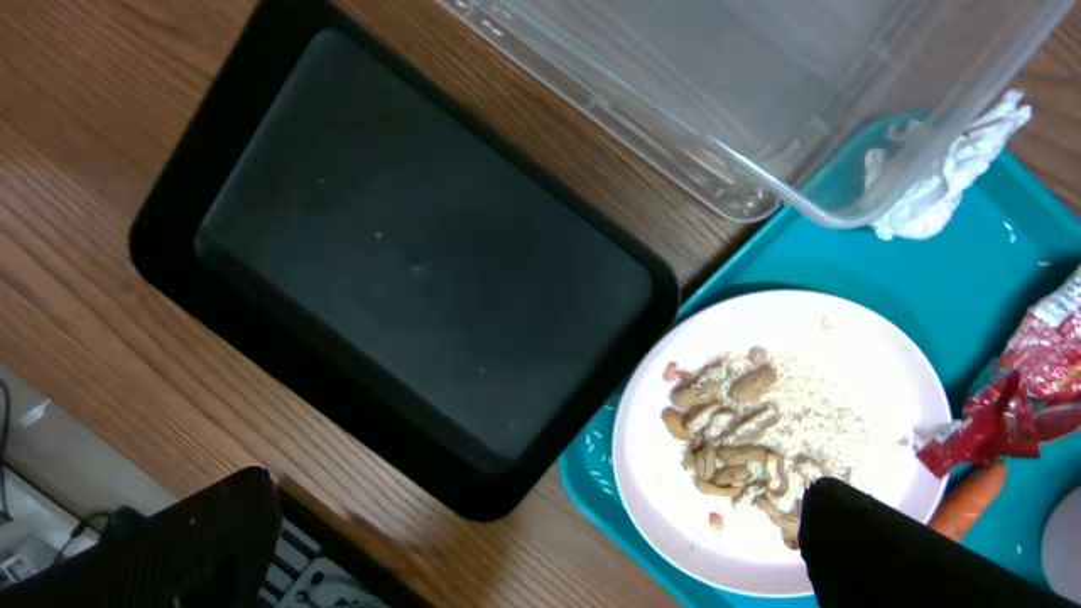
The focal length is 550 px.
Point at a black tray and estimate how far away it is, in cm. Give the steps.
Pixel: (355, 233)
Opposite edges: (199, 111), (590, 414)
Size in the image = √((590 - 199)² + (414 - 111)²) = 495 px
Actual size ≈ 27.2 cm
Distance = focal length × actual size / size in the image = 550 × 27.2 / 495 = 30.2 cm
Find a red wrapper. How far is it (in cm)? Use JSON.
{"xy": [1022, 412], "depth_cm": 29.5}
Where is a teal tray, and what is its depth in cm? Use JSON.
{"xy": [955, 284], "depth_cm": 30.6}
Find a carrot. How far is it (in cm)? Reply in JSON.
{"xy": [966, 504], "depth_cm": 30.9}
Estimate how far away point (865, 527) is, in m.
0.078
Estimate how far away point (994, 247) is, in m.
0.300
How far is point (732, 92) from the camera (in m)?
0.301
